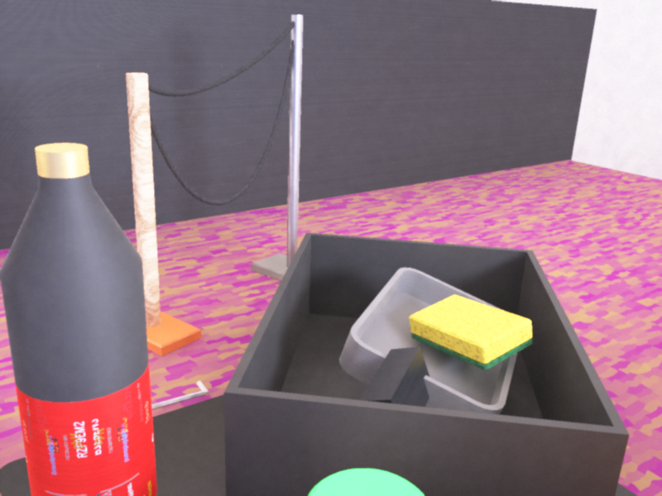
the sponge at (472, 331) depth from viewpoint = 62.8 centimeters
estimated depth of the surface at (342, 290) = 87.6 centimeters
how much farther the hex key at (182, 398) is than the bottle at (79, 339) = 29.2 centimeters
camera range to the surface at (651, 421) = 69.0 centimeters
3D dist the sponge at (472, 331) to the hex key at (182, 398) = 31.6 centimeters
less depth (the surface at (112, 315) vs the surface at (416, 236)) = The surface at (112, 315)
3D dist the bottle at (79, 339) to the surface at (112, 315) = 2.4 centimeters
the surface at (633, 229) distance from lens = 136.3 centimeters
